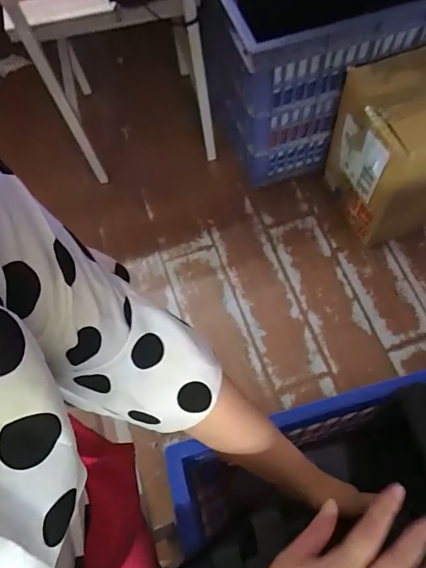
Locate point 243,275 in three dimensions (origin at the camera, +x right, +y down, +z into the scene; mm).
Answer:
(88, -18, 1121)

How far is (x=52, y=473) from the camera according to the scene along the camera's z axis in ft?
0.70

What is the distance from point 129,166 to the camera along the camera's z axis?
4.461 ft

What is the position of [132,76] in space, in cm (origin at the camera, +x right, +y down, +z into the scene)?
(-26.6, -69.3, 151.5)

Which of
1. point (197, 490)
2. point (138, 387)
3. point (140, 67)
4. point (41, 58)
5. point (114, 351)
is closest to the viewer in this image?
point (114, 351)

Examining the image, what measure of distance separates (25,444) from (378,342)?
3.006 ft

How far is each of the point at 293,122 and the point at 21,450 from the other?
1.03m

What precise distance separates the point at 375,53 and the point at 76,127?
0.73 metres

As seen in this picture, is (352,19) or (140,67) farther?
(140,67)

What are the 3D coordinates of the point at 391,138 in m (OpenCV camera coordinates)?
(0.374, -0.296, 0.851)

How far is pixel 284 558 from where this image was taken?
0.884 feet

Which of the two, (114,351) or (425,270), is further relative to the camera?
(425,270)

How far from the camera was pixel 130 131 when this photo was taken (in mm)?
1355

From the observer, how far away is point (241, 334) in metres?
1.02

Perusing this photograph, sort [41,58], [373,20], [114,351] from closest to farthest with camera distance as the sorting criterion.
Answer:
[114,351] < [373,20] < [41,58]

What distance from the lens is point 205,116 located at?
1153mm

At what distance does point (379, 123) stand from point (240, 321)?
21.29 inches

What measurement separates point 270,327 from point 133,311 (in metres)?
0.74

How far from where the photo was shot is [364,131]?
940mm

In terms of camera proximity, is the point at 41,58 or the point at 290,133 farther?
the point at 290,133

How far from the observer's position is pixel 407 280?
1050 millimetres

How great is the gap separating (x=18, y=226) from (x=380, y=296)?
3.242 feet

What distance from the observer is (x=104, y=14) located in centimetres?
91.3
